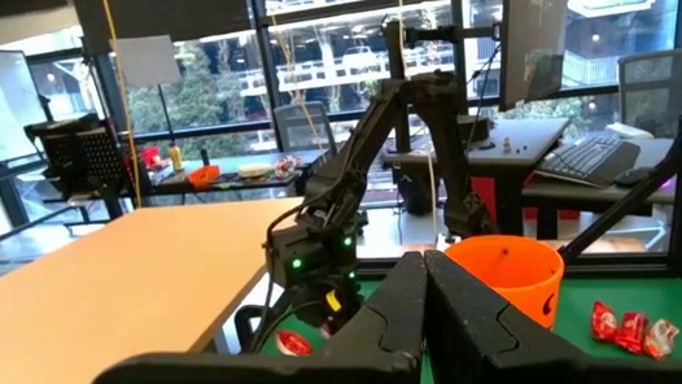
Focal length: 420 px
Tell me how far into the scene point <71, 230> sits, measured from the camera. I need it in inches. 151.1 in
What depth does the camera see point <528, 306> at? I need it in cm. 52.7 cm
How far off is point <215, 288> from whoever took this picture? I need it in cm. 89.6 cm
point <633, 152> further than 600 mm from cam Yes
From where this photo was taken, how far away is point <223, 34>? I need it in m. 3.448 m
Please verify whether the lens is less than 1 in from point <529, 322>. No
